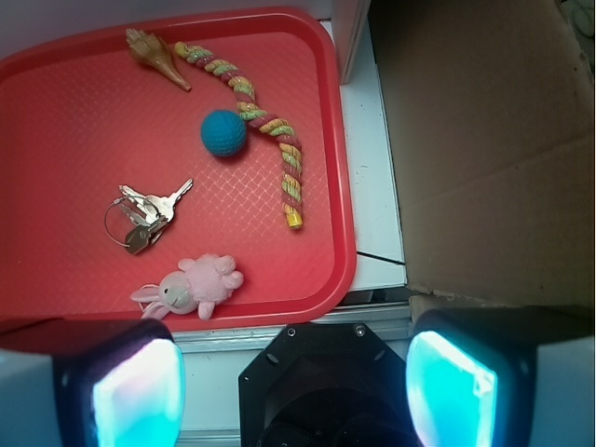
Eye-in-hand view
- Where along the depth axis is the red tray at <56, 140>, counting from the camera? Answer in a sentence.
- Looking through the camera, the red tray at <56, 140> is about 0.305 metres away.
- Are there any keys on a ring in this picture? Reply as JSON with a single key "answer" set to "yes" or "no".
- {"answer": "yes"}
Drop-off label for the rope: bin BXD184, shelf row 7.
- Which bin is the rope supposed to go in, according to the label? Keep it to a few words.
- Bin BXD184
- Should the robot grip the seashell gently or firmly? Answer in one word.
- Gently
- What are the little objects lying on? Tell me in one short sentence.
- They are lying on a red plastic tray.
